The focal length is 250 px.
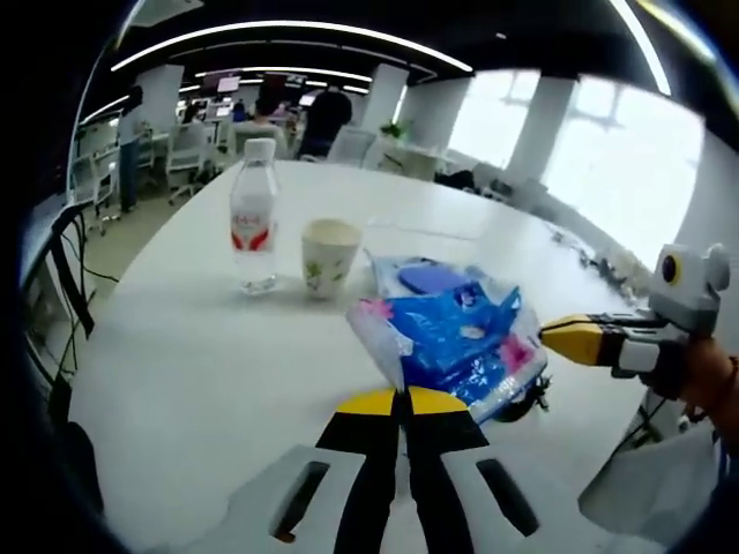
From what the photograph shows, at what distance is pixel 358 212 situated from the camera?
55.5 centimetres

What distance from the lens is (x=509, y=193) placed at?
2.283 meters

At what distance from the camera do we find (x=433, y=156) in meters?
2.951

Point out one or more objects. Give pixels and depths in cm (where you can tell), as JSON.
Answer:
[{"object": "white table", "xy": [196, 346], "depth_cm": 18.4}, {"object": "water bottle", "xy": [253, 219]}, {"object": "paper cup", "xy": [328, 255], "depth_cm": 25.4}]

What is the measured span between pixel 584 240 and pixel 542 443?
2558mm

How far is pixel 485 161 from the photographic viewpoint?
10.757ft

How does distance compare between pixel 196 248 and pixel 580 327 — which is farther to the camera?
pixel 196 248

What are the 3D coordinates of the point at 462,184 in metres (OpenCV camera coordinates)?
(0.772, -1.134, 2.536)

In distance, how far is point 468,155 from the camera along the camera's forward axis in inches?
142.46

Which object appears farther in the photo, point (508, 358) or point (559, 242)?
point (559, 242)

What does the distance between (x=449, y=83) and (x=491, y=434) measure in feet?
19.091

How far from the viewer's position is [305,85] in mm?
2207

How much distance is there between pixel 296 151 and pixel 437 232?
7.940ft

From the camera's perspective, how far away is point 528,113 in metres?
2.373

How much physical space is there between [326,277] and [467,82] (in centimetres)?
519.0

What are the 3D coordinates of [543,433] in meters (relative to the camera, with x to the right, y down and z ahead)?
(0.173, 0.172, 0.206)

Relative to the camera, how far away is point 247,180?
0.191m

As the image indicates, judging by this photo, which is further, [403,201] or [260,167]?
[403,201]
